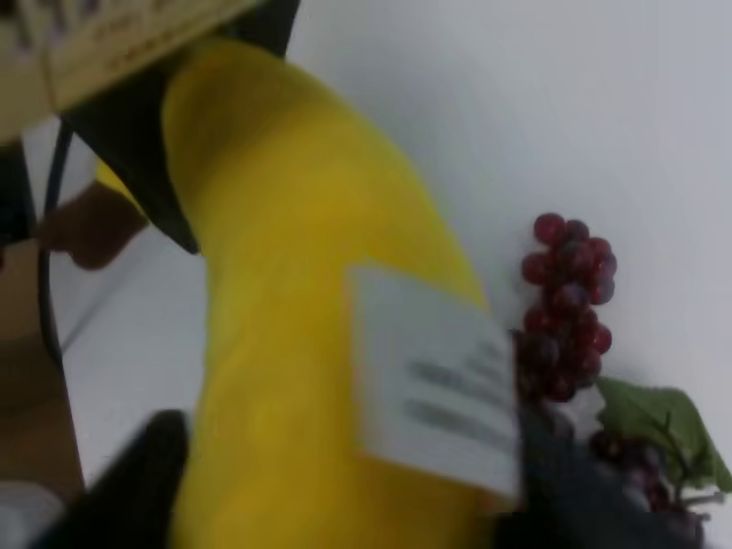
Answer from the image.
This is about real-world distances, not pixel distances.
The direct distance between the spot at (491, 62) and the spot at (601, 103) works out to 2.6 in.
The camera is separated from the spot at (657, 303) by 14.3 in.
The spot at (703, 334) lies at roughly 14.1 in from the camera.
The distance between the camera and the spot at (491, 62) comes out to 15.8 in.
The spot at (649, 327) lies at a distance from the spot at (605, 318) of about 0.9 in.
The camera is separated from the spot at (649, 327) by 14.2 in.
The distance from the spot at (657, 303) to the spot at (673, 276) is 0.7 in.
